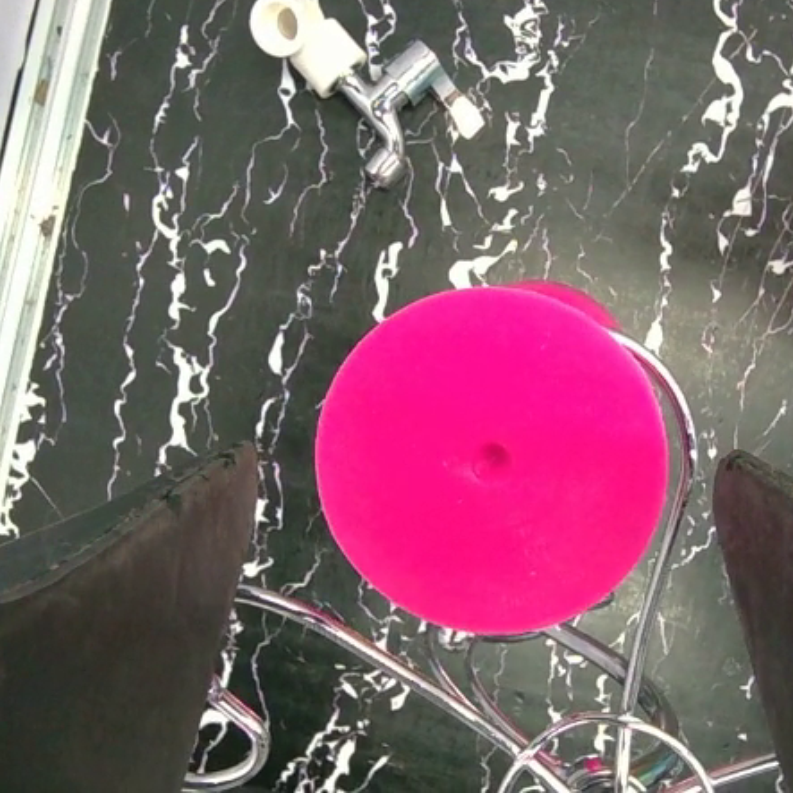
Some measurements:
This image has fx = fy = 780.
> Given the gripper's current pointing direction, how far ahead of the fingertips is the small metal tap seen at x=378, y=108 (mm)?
342
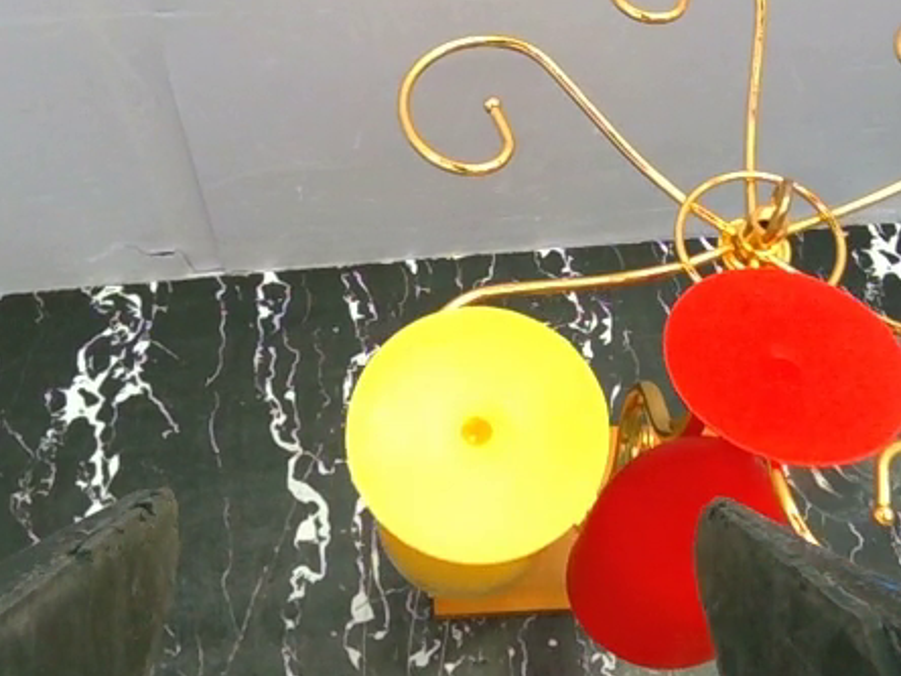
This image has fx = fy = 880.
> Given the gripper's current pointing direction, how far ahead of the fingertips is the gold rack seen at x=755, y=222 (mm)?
146
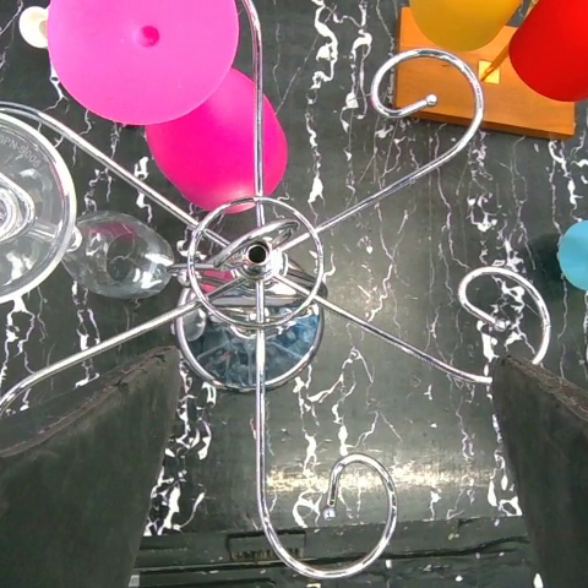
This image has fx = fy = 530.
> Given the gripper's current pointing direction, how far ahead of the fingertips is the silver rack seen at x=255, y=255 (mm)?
69
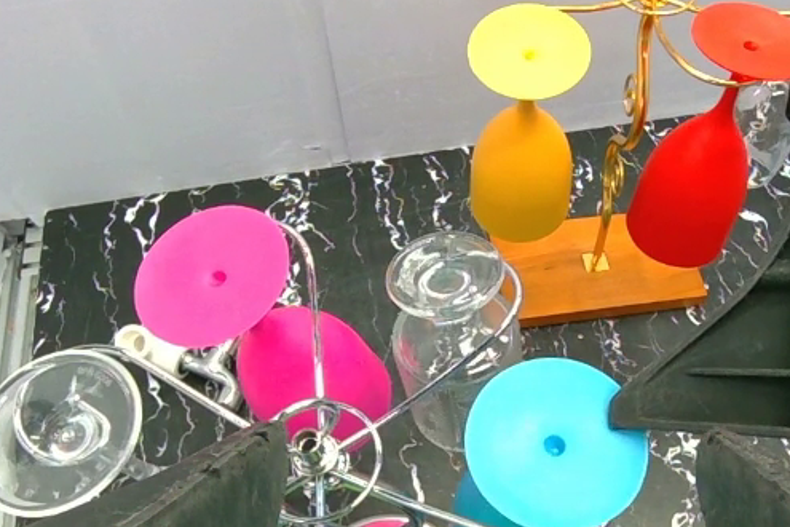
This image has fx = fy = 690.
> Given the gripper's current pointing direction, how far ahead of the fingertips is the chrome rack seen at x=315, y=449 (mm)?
72
